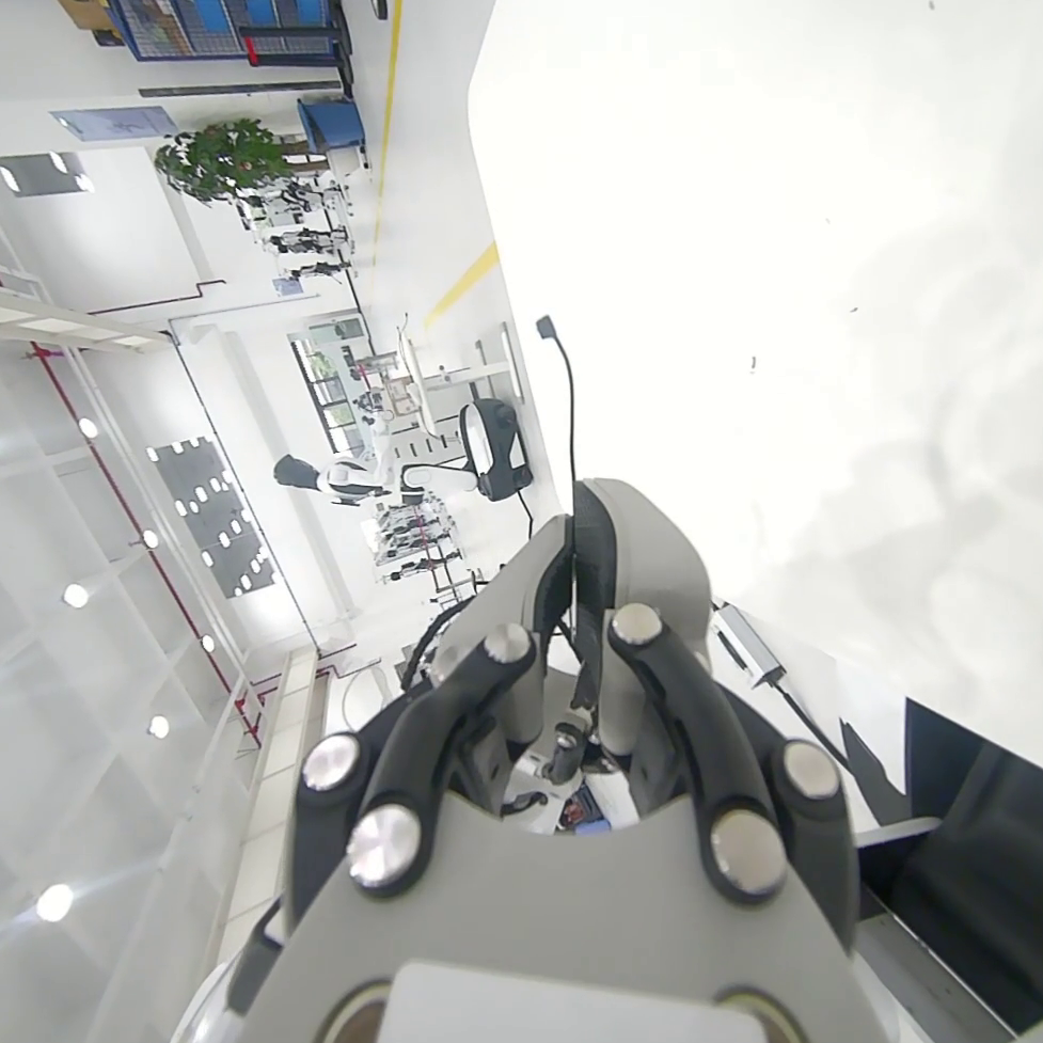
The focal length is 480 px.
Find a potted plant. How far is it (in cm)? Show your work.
Position in the image: (218, 160)
Edge pixels: (166, 177), (285, 142)
Size in pixels = sqrt((285 - 166)**2 + (177 - 142)**2) = 124 px
Physical size ~ 105.1 cm
Depth = focal length * physical size / size in pixels = 480 * 105.1 / 124 = 406.8 cm
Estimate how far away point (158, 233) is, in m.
5.024
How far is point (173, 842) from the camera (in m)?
4.750
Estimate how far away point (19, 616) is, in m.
4.303
